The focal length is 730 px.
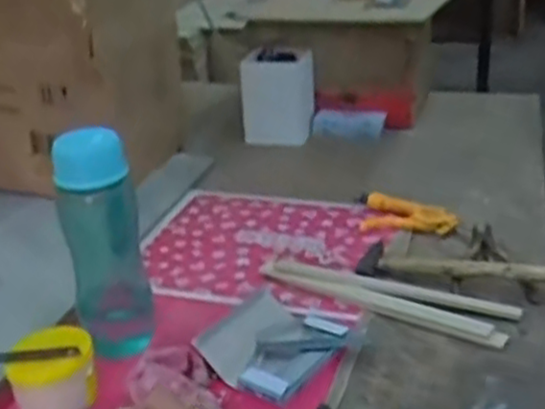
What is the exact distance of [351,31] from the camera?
4.174 feet

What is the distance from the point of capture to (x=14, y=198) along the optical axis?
3.559ft

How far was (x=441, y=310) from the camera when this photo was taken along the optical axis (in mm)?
787

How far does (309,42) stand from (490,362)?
0.735 m

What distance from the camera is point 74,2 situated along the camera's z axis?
930 millimetres

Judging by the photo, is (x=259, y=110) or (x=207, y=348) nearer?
(x=207, y=348)

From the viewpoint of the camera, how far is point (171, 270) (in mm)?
911

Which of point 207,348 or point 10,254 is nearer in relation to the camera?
point 207,348

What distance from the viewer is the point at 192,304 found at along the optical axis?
2.771 feet

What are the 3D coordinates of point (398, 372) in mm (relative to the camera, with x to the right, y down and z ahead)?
(122, 163, 707)

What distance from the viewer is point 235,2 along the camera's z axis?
247.8 centimetres

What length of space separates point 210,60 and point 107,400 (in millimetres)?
1619

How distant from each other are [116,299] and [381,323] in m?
0.282

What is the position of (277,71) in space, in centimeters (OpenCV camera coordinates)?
(0.9, -23.4, 128.5)

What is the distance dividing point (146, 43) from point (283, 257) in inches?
16.34

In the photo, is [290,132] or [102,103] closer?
[102,103]

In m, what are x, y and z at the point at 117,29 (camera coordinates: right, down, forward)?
(-0.228, -0.257, 1.069)

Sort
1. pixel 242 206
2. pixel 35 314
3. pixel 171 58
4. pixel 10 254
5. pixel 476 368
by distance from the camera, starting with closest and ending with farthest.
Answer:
pixel 476 368
pixel 35 314
pixel 10 254
pixel 242 206
pixel 171 58

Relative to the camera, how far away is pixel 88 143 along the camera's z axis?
0.663 metres

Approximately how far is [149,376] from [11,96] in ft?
1.797

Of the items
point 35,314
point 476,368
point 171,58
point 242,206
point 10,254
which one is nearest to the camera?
point 476,368

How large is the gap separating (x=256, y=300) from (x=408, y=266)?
0.188 metres

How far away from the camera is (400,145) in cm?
129.9
